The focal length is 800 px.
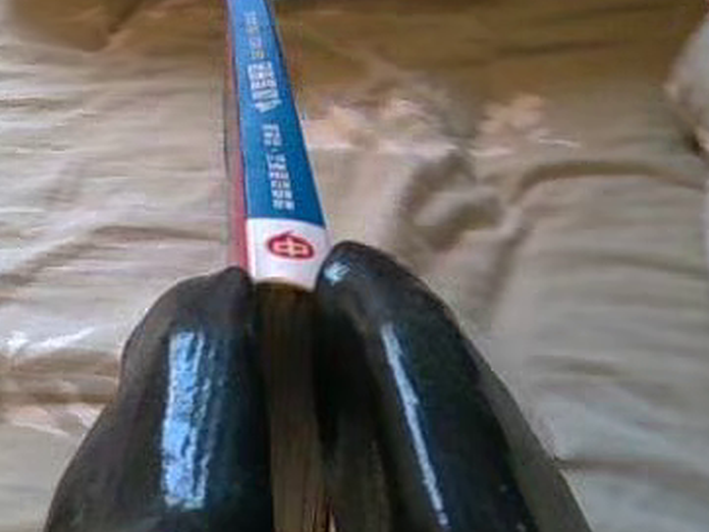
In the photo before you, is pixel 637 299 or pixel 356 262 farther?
pixel 637 299

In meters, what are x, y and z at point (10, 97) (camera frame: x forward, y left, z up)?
(0.577, 0.261, 0.128)

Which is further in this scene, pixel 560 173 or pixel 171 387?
pixel 560 173

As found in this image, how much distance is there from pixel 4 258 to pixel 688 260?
388 millimetres

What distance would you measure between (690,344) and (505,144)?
0.181 meters

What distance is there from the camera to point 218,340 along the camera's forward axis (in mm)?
71

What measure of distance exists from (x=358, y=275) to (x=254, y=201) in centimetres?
2.9

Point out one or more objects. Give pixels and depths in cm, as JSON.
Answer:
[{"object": "thin colourful book", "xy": [268, 132], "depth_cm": 12.1}]

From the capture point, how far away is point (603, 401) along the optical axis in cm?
37.5

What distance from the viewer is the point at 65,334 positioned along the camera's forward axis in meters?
0.413

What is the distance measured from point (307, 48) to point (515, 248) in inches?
9.79

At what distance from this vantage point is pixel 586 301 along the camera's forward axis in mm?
424

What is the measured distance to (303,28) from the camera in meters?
0.623

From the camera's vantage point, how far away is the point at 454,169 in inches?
19.83

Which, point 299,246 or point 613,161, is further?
point 613,161

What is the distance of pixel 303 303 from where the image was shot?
9.2 centimetres

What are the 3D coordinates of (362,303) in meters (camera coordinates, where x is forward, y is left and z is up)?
(0.078, -0.001, -0.004)

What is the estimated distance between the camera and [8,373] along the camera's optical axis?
15.50 inches
